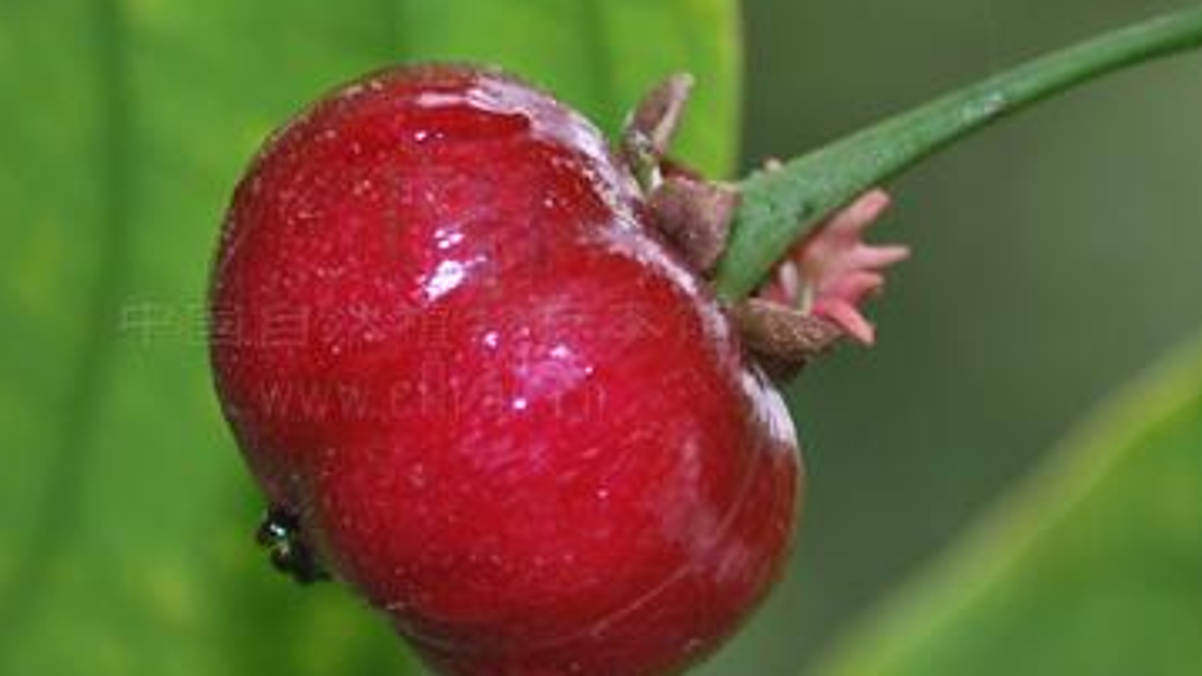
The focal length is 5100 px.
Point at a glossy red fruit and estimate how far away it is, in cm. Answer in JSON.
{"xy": [493, 386], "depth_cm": 10.8}
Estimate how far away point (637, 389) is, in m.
0.108
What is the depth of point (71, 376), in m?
0.148
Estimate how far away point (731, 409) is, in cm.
11.0
